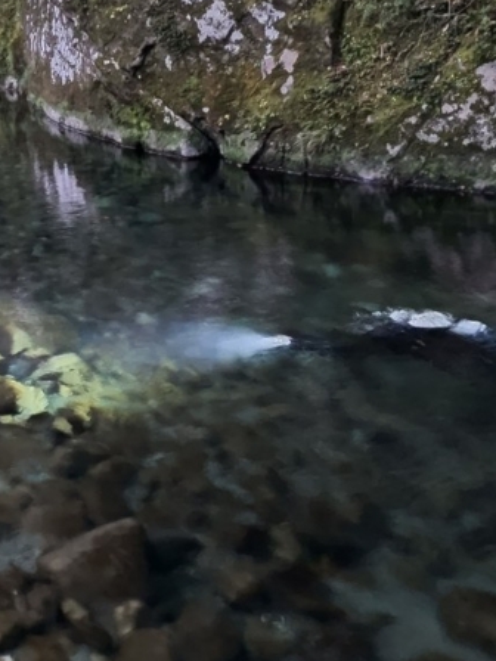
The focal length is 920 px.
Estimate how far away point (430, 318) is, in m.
6.465
